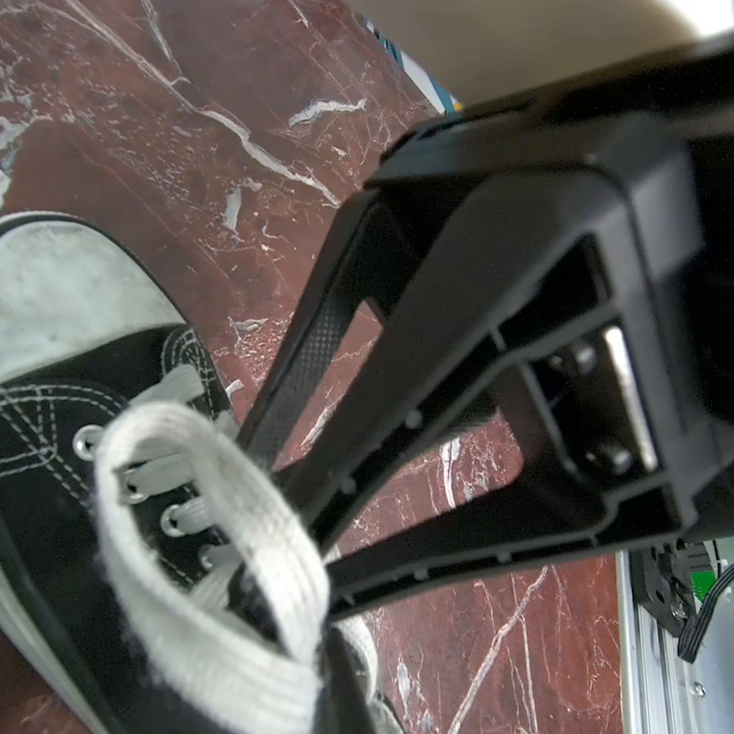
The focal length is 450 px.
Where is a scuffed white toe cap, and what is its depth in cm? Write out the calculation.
Location: (59, 293)
Endpoints: (25, 224), (69, 357)
Span in the image = sqrt((69 - 25)^2 + (357 - 224)^2) = 140 px
Real span: about 4.4 cm
Depth = focal length * real span / span in the image = 450 * 4.4 / 140 = 14.1 cm
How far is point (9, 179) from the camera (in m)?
0.184
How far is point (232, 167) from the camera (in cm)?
26.5
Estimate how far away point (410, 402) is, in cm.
6.4
